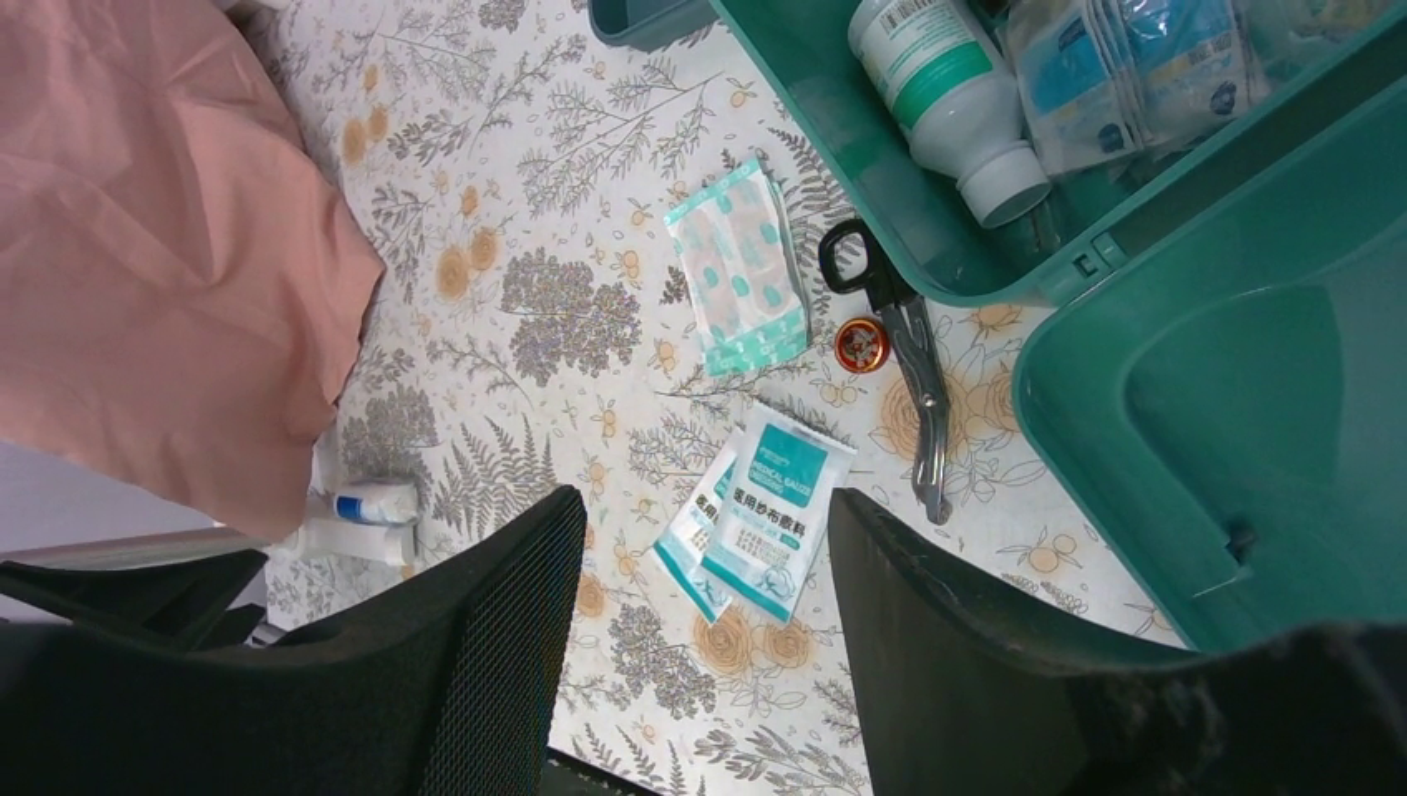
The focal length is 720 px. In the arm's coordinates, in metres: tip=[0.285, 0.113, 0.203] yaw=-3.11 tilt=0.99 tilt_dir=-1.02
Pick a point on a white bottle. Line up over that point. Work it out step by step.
White bottle: at (921, 45)
Spot straight below the gripper: (989, 424)
Error right in the picture: about -0.011 m
Error up in the picture: about 0.144 m
Picture right, in the arm's axes = (cos(yaw), sin(yaw)) = (cos(-3.11), sin(-3.11)) = (-1.000, -0.032)
Picture up, in the arm's axes = (-sin(yaw), cos(yaw)) = (0.032, -1.000)
Move = error right * picture right + error up * picture up = -0.011 * (-1.000, -0.032) + 0.144 * (0.032, -1.000) = (0.016, -0.144) m
New position = tip + move = (0.285, 0.113) + (0.016, -0.144) = (0.301, -0.031) m
Distance to move = sqrt(0.016^2 + (-0.144)^2) = 0.145 m
Already lined up (within 0.02 m)? 0.145 >= 0.02, so no
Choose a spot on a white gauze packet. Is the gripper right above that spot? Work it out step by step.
White gauze packet: at (793, 463)
Spot straight below the gripper: (989, 424)
Error right in the picture: about -0.092 m
Error up in the picture: about -0.022 m
Picture right, in the arm's axes = (cos(yaw), sin(yaw)) = (cos(-3.11), sin(-3.11)) = (-1.000, -0.032)
Picture up, in the arm's axes = (-sin(yaw), cos(yaw)) = (0.032, -1.000)
Move = error right * picture right + error up * picture up = -0.092 * (-1.000, -0.032) + (-0.022) * (0.032, -1.000) = (0.091, 0.025) m
New position = tip + move = (0.285, 0.113) + (0.091, 0.025) = (0.376, 0.138) m
Distance to move = sqrt(0.091^2 + 0.025^2) = 0.094 m
Lined up (within 0.02 m)? 0.094 >= 0.02, so no
